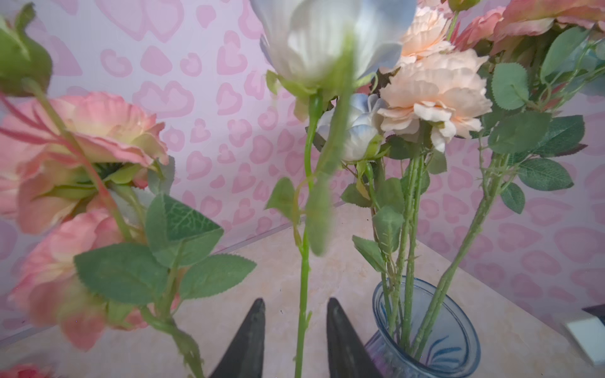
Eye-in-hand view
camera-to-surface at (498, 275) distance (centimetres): 55.1
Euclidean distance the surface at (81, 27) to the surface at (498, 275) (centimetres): 98.8
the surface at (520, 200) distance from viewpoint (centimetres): 22.9
